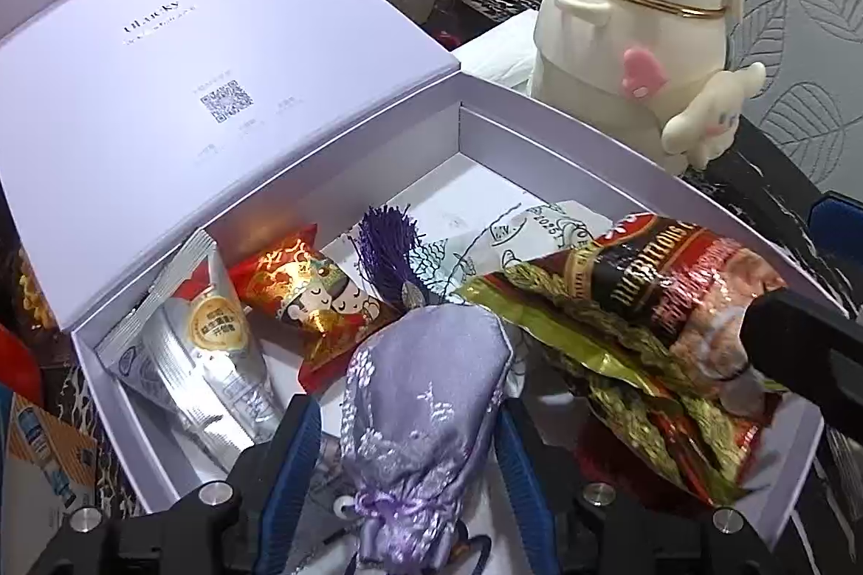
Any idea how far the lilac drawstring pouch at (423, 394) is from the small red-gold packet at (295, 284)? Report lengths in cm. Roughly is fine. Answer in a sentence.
Measured point to point, the lilac drawstring pouch at (423, 394) and the small red-gold packet at (295, 284) are 8 cm apart.

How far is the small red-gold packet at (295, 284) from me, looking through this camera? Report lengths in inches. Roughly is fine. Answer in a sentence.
The small red-gold packet at (295, 284) lies at roughly 7 in from the camera.

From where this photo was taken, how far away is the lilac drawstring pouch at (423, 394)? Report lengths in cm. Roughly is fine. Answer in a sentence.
Looking through the camera, the lilac drawstring pouch at (423, 394) is about 12 cm away.

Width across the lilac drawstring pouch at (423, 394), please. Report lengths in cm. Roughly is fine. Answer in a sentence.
The true width of the lilac drawstring pouch at (423, 394) is 4 cm.

